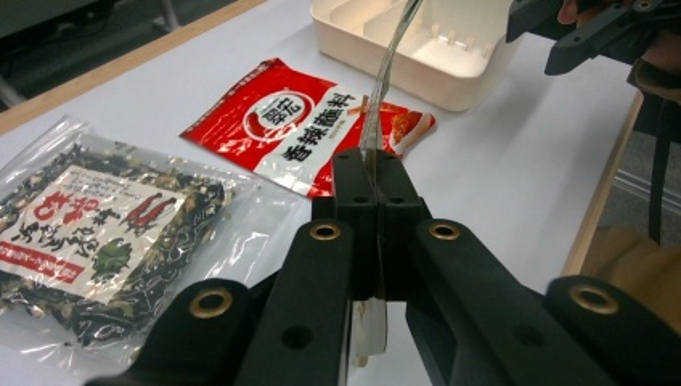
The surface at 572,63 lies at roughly 19.3 cm from the camera.
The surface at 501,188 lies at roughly 31.5 cm from the camera.
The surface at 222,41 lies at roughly 47.3 cm from the camera.
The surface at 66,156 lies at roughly 32.0 cm from the camera.
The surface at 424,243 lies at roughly 7.3 cm from the camera.
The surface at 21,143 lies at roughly 34.8 cm from the camera.
